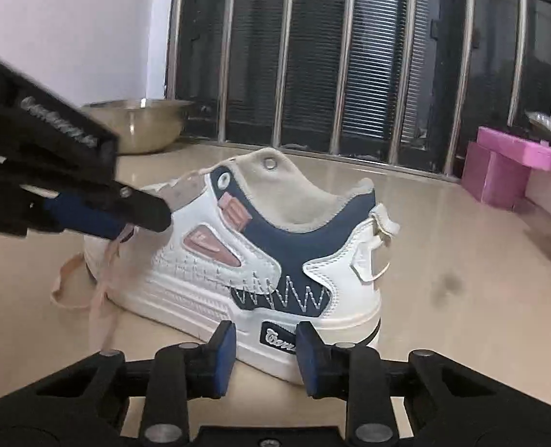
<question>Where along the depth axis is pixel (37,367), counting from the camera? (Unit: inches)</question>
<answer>approximately 5.9 in</answer>
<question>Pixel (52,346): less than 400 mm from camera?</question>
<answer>yes</answer>
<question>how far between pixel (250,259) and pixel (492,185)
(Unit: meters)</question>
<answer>approximately 0.543 m</answer>
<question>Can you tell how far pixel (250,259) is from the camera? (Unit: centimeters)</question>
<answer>approximately 16.0 cm</answer>
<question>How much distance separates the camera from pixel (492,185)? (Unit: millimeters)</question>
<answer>approximately 535 mm</answer>
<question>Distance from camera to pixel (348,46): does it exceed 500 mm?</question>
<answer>yes</answer>
